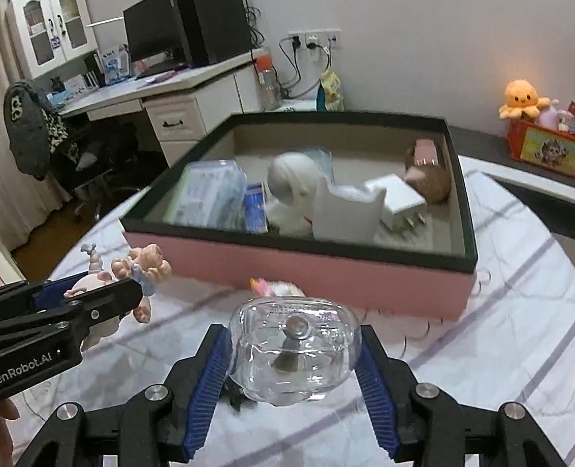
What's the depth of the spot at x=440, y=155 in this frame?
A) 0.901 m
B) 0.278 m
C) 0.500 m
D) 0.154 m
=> B
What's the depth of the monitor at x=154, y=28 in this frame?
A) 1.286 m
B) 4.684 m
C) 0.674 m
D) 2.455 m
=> A
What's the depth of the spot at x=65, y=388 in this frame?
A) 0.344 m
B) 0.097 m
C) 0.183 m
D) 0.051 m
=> C
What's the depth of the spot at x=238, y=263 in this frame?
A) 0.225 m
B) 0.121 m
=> A
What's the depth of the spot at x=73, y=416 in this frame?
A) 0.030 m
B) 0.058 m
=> B
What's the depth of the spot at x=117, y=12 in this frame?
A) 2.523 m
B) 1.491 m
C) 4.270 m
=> B
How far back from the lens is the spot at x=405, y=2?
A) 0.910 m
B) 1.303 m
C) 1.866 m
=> A
